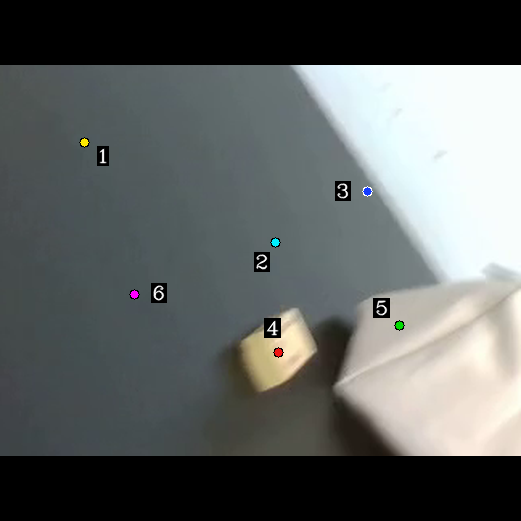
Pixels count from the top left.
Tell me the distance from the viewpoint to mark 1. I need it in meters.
about 0.348 meters
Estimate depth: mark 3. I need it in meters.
about 0.599 meters
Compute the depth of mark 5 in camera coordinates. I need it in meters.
about 0.472 meters
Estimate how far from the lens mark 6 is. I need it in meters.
about 0.335 meters
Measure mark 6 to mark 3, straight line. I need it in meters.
about 0.290 meters
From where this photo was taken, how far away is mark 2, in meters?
about 0.450 meters
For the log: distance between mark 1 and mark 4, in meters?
about 0.111 meters
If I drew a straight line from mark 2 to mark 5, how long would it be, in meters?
about 0.076 meters
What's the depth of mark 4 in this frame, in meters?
about 0.388 meters
